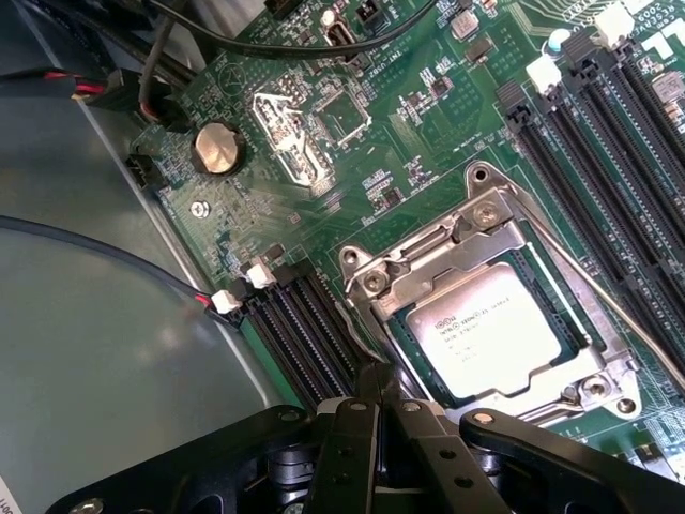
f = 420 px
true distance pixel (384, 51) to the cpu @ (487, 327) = 10 cm
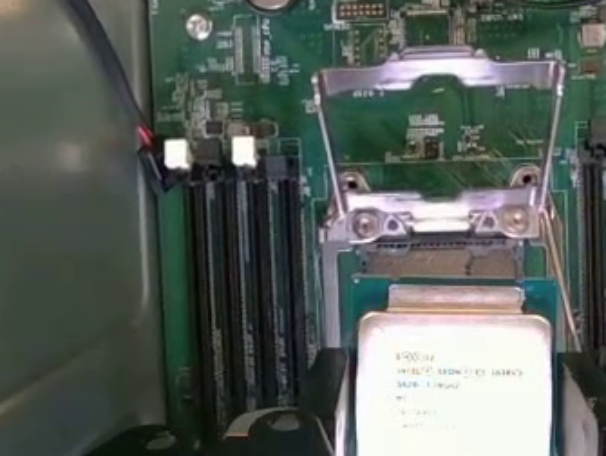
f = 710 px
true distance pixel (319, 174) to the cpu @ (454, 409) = 10 cm
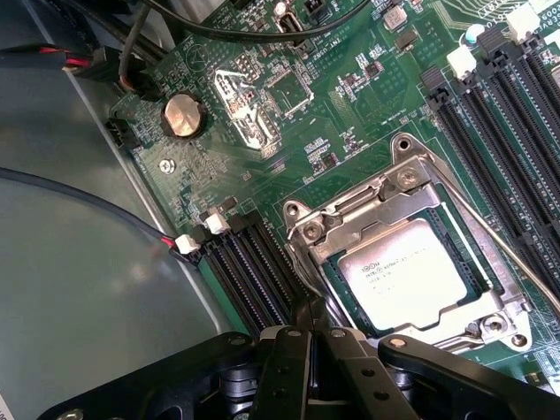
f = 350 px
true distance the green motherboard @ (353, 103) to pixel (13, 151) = 14 cm
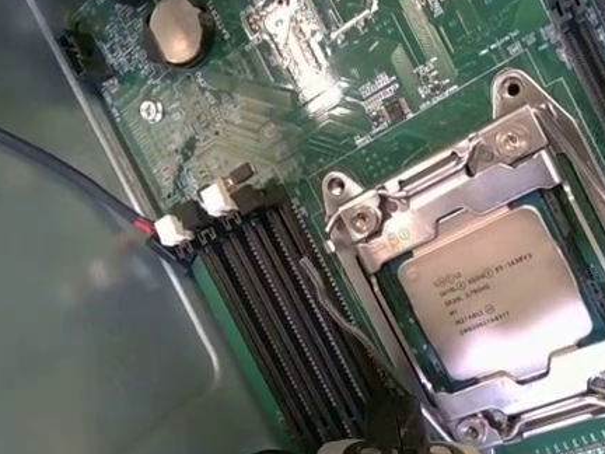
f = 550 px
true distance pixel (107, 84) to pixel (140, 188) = 4 cm
